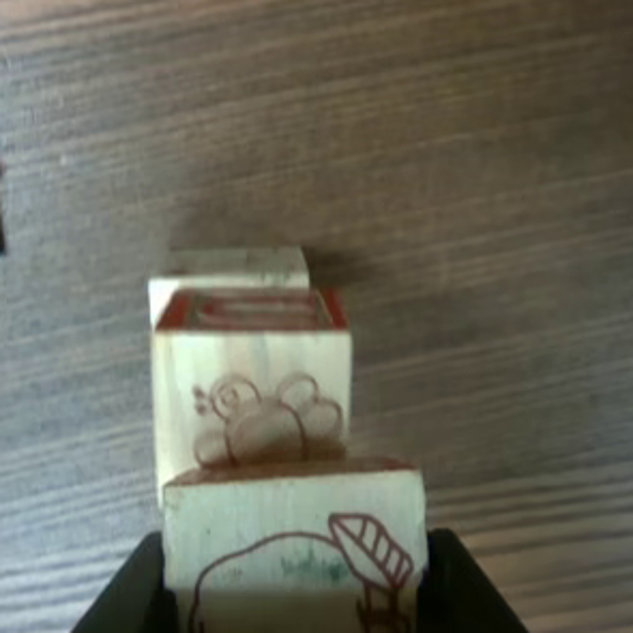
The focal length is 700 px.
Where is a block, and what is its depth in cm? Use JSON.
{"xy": [295, 537], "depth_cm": 8.0}
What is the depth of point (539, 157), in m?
0.159
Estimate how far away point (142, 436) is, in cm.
17.1
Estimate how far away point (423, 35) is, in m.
0.150
